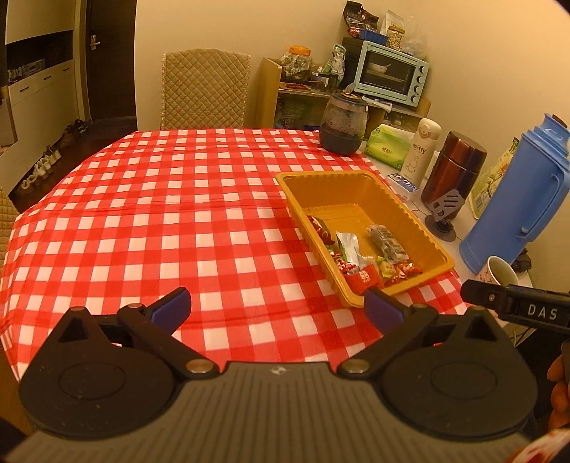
How far is the red-checked tablecloth at (178, 221) from where the picture was taken, in inches? A rough figure will do.

About 17 inches

How far back is the surface at (443, 58) relative to the surface at (485, 112), as seen by the camera, in inches? A rough figure will do.

About 6 inches

depth check: the surface at (299, 328) vs the surface at (220, 82), which is farther

The surface at (220, 82)

Compute the norm of the vector from the surface at (91, 279) to the red-checked tablecloth at (178, 221). (Unit: inches) A rough figure will do.

About 7 inches

What is the depth value of the surface at (91, 279), in inches? A rough figure will do.

About 12 inches

whether the surface at (118, 211) is farther from the viewer than the surface at (167, 73)

Nope

I want to know how far the surface at (443, 58) is from the surface at (299, 328). (Unit: inches) A rough figure will do.

About 59 inches

